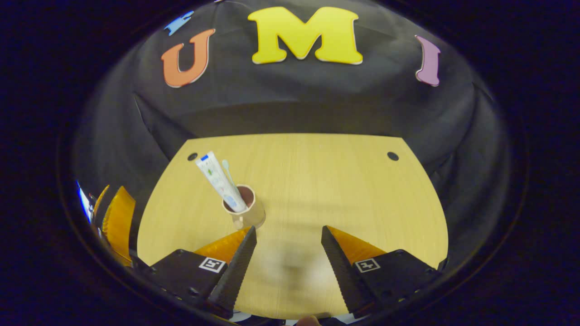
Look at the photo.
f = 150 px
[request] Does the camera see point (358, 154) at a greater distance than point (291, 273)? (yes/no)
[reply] yes
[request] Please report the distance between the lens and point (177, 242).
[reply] ~29.9 cm
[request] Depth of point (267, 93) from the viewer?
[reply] ~35.5 cm
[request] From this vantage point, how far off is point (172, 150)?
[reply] ~53.9 cm
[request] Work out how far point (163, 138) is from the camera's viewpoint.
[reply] ~47.4 cm
